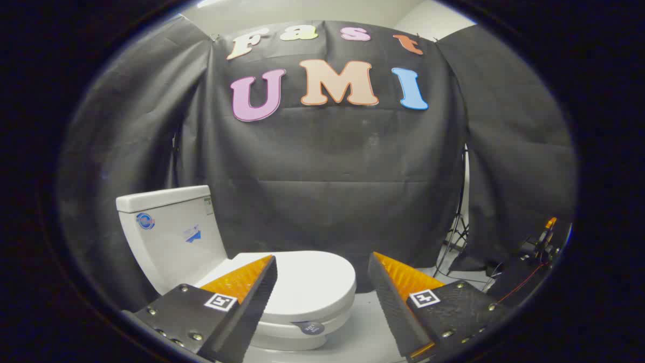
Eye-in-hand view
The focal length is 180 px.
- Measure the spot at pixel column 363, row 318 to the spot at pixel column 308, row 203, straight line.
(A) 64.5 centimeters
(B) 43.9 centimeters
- A
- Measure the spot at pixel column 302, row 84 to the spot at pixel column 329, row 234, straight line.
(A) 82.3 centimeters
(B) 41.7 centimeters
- A
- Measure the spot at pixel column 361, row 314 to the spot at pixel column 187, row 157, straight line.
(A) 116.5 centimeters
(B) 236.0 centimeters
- A
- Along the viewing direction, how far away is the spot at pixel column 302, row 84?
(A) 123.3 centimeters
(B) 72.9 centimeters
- B
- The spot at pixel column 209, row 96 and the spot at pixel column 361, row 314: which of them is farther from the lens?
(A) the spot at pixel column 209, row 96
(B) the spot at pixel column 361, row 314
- A
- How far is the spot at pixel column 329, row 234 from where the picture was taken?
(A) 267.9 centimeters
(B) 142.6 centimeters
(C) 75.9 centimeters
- C
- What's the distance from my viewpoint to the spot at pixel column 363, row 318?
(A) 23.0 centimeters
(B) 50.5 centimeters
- B
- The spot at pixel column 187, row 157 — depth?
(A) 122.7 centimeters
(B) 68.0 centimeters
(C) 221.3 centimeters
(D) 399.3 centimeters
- B
